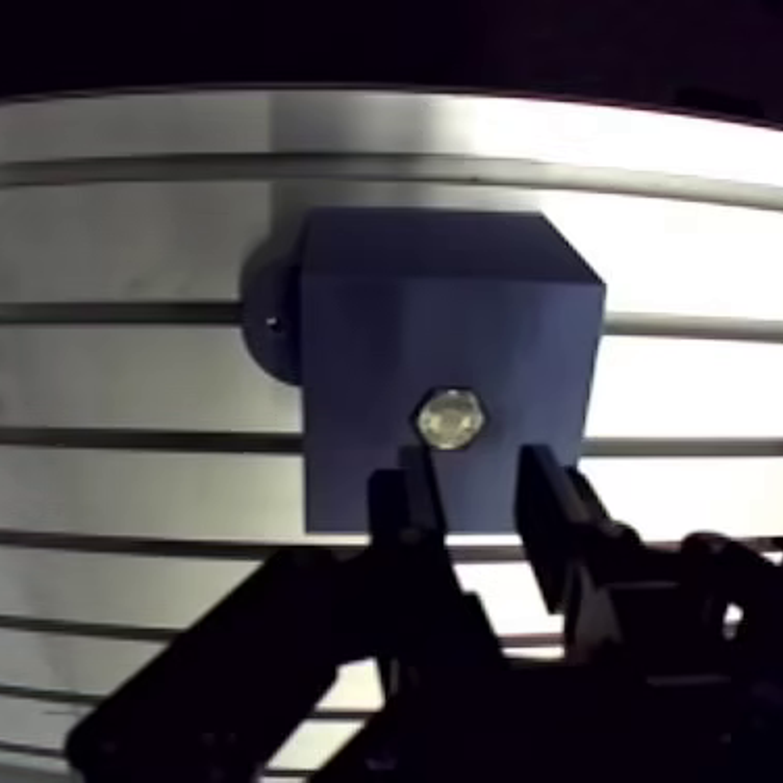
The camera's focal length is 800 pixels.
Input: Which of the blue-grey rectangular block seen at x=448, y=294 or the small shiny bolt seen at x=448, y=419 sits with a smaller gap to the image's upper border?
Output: the blue-grey rectangular block
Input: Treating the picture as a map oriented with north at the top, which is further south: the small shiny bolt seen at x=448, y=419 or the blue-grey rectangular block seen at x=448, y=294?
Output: the small shiny bolt
